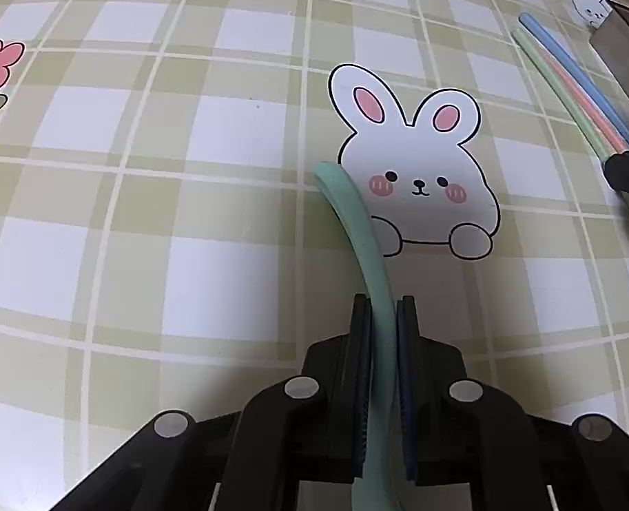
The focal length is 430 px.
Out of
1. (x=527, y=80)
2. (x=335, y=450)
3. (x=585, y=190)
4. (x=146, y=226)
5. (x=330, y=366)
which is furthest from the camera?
(x=527, y=80)

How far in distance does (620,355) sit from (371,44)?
0.615ft

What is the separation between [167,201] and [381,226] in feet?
0.245

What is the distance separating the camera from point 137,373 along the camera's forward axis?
11.4cm

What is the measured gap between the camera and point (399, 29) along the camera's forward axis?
19.9 centimetres

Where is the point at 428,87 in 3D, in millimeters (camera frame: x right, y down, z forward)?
(52, -79, 183)

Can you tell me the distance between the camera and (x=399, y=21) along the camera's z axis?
0.201 meters

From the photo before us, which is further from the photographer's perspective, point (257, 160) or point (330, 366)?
point (257, 160)

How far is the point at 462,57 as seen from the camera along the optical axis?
19.9cm

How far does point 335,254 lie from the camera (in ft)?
0.463

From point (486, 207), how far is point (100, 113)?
16.0 centimetres

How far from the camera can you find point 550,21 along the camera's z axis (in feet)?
0.811

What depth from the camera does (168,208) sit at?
0.447 ft

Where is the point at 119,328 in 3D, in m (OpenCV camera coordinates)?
(-0.059, 0.023, 0.118)

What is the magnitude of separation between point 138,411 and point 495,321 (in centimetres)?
12.1

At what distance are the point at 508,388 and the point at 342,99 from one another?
0.431 ft

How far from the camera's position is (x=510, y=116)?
0.187 metres

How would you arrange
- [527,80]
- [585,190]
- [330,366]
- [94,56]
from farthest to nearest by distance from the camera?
[527,80] > [585,190] > [94,56] > [330,366]

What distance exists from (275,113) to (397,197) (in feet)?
0.190

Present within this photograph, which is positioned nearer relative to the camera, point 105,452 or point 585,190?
point 105,452

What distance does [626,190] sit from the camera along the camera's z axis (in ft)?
0.563

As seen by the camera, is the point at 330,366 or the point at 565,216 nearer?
the point at 330,366

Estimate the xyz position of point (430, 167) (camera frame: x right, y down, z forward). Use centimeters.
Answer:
(4.6, -3.5, 16.3)
